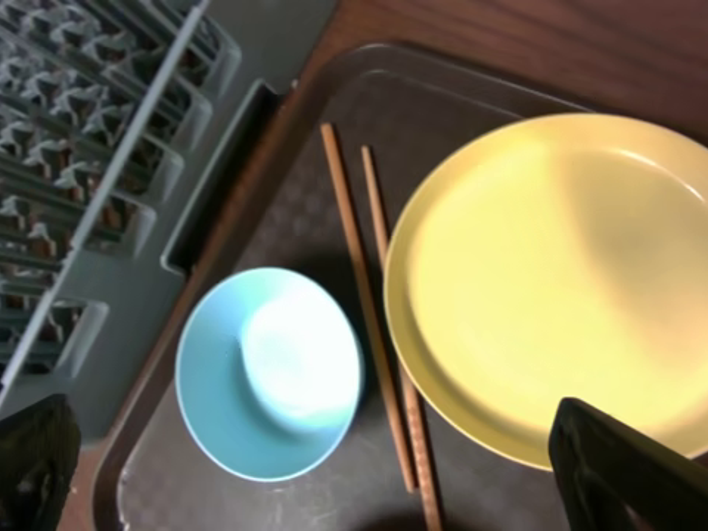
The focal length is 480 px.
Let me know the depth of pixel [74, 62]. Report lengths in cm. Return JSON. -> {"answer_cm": 41.6}
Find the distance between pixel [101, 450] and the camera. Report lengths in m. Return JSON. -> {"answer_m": 0.356}
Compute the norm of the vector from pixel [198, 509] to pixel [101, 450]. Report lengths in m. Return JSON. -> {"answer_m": 0.098}
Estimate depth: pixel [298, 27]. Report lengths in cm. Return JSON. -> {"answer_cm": 33.7}
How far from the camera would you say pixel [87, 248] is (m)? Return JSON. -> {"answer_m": 0.275}
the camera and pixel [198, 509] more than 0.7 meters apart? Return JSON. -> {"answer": false}
